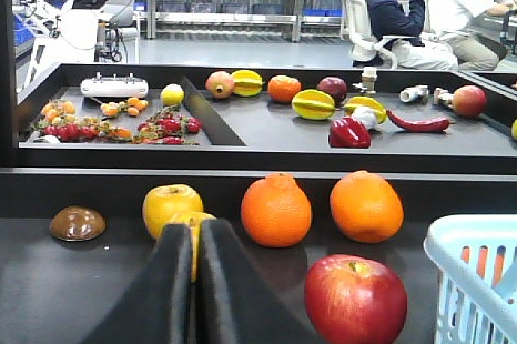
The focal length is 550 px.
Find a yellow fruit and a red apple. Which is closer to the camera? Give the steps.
Yellow fruit: pixel (168, 200), depth ≈ 72.9 cm
Red apple: pixel (355, 294), depth ≈ 52.0 cm
Depths: 52.0 < 72.9
Closer to the camera: red apple
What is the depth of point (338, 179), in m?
0.815
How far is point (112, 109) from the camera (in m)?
1.317
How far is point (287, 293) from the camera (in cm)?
65.0
